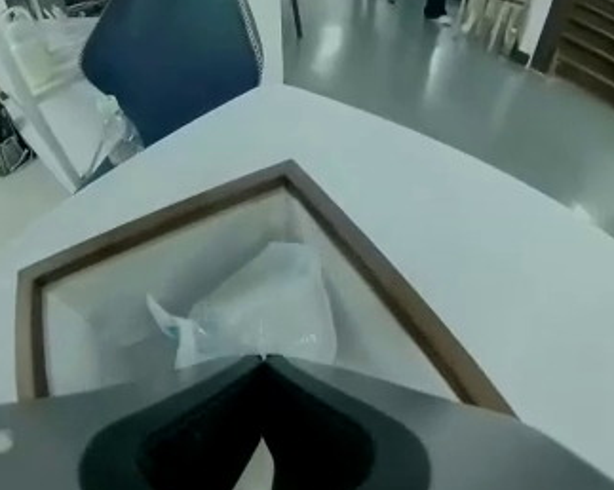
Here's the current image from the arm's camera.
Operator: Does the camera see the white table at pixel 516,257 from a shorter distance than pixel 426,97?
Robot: yep
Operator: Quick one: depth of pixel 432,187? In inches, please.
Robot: about 9.4in
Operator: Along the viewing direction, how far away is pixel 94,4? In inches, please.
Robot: about 116.7in
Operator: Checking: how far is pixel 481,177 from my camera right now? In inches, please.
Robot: about 9.8in
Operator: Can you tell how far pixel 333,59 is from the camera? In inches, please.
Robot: about 60.5in
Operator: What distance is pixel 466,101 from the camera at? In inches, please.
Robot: about 50.7in
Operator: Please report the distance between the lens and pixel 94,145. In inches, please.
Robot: about 26.5in
